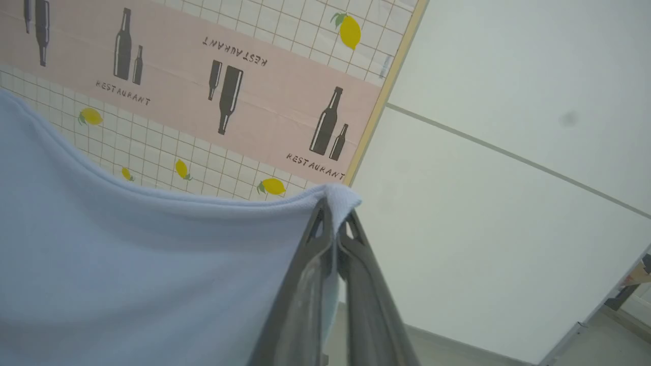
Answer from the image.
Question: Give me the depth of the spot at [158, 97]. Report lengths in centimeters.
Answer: 69.2

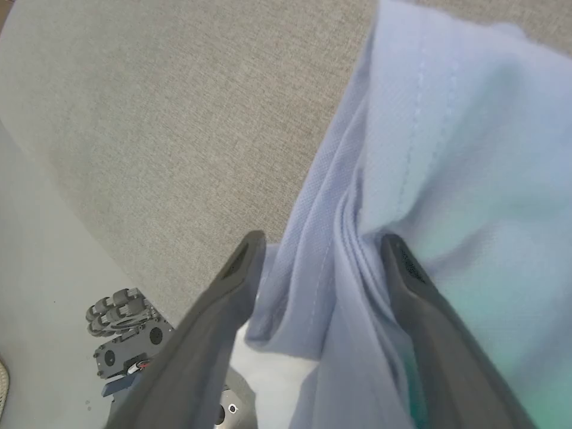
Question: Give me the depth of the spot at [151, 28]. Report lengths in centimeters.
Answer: 21.5

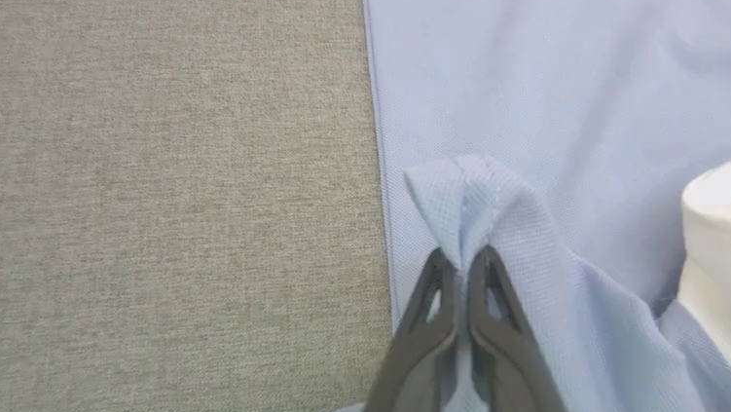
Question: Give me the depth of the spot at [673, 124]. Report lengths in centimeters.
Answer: 20.4

